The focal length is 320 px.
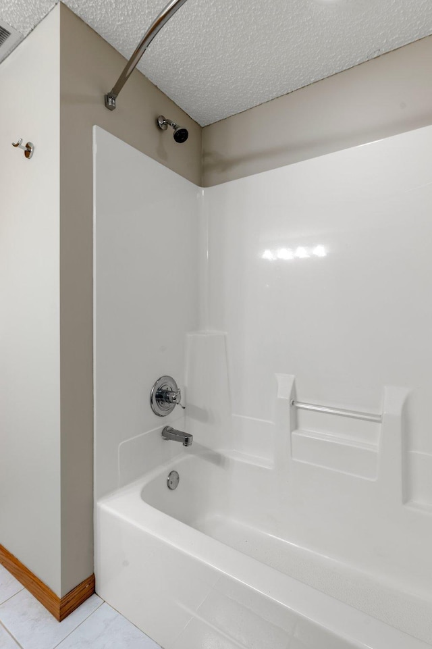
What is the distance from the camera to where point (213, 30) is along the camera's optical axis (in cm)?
130

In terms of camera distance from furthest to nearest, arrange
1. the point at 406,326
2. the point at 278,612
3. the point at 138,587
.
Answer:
the point at 406,326 → the point at 138,587 → the point at 278,612

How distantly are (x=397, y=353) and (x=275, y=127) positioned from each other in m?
1.33

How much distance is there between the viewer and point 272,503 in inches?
62.2

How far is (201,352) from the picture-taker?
1.84 meters

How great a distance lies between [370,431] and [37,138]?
1.85 meters

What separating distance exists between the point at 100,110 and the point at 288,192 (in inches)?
36.9

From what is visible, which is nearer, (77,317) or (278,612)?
(278,612)

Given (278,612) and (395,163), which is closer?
(278,612)

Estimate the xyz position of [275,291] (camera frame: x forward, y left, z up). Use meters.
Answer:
(1.67, -0.31, 0.17)

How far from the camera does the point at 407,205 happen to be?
53.6 inches

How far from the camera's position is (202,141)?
2004mm

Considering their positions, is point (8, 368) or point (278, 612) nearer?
point (278, 612)

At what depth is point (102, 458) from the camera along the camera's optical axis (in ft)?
4.33

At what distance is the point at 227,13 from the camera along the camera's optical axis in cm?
123

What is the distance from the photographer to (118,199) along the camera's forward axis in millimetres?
1393

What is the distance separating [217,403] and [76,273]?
1031mm

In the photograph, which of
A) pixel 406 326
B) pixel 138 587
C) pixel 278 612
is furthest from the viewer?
pixel 406 326

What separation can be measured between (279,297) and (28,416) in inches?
50.1

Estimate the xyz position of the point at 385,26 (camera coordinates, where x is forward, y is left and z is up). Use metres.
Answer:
(1.30, -0.69, 1.22)

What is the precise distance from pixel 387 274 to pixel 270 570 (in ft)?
3.95

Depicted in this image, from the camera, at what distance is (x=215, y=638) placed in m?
0.94

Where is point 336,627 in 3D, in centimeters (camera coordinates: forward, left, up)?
(76, -29, -72)
